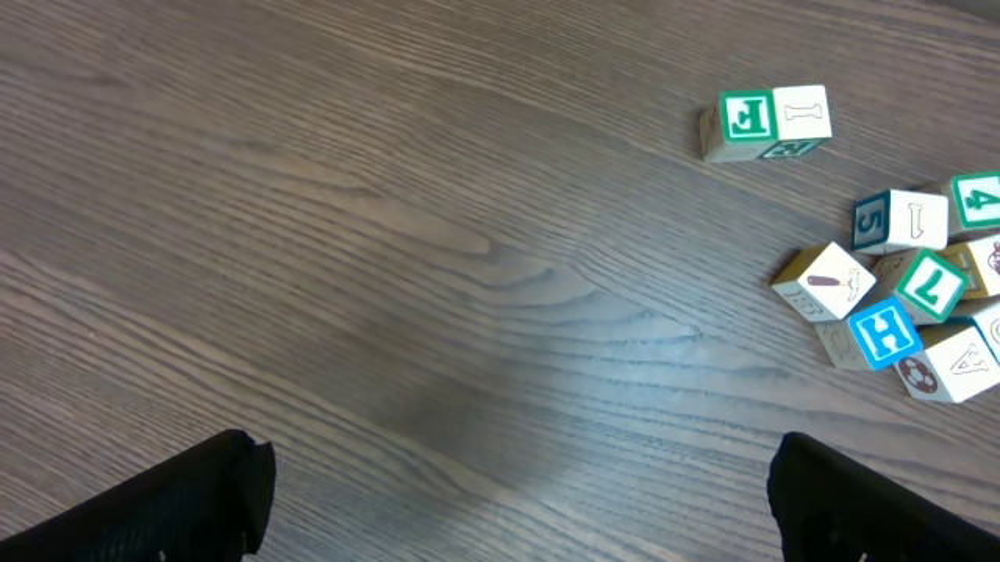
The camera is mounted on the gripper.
Question: Jaw opening for the pale wooden cube at (824,281)? Tell me briefly.
Answer: Maybe 3.8 cm.

